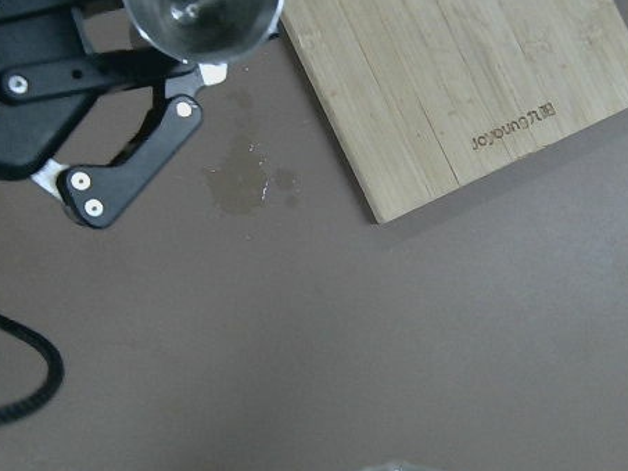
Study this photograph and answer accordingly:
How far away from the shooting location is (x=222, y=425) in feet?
1.50

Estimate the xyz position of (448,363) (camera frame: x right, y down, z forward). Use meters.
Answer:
(0.099, 0.094, 0.471)

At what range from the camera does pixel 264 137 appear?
470 millimetres

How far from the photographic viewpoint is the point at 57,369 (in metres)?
0.45

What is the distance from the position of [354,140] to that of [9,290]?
261 millimetres

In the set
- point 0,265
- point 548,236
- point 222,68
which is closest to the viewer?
point 222,68

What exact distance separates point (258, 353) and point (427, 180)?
17.4cm

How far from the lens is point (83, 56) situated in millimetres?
220

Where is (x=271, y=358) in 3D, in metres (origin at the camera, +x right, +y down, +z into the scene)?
(-0.031, 0.088, 0.462)

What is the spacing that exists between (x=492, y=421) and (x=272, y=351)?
0.17 metres

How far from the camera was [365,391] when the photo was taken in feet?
1.53

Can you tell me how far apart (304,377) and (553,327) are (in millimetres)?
191

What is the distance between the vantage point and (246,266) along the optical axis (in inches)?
18.26

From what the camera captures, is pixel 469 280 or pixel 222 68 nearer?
pixel 222 68

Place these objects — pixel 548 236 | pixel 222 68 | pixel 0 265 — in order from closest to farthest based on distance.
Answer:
pixel 222 68 < pixel 0 265 < pixel 548 236

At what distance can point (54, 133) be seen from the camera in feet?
0.71

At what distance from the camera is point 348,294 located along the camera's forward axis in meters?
0.47

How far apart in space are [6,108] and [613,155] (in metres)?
0.43

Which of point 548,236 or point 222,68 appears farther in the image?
point 548,236

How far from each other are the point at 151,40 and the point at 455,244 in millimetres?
325

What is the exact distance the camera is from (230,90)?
1.540 ft

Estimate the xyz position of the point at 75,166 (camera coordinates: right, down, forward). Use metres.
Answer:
(-0.082, -0.024, 0.225)

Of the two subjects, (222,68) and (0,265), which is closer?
(222,68)
